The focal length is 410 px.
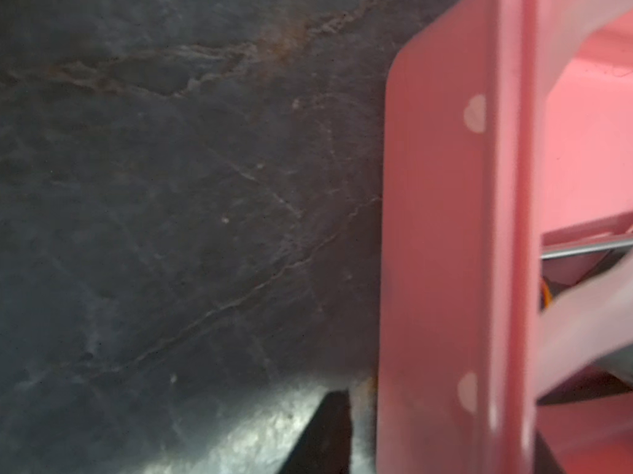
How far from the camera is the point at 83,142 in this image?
10.6cm

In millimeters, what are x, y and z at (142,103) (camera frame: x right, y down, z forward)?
(-40, -31, 107)

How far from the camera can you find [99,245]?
0.110 metres

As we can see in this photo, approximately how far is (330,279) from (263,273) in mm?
19

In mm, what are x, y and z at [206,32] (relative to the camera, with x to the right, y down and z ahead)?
(-27, -49, 107)

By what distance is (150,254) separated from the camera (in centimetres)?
11.3

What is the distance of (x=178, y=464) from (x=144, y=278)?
0.150 ft

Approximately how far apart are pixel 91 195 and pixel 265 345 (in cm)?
5.5

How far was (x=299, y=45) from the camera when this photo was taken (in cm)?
11.2

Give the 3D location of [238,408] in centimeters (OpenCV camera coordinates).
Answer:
(-1.9, 4.2, 12.4)

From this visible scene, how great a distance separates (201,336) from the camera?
0.389ft

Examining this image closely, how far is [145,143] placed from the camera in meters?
0.109

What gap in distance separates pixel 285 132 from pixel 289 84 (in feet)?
0.041

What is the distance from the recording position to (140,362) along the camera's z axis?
0.381 feet

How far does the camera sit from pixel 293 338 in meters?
0.124

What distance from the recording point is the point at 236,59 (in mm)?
109

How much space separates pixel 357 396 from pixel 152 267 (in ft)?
0.219

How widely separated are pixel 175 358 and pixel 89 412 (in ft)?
0.065
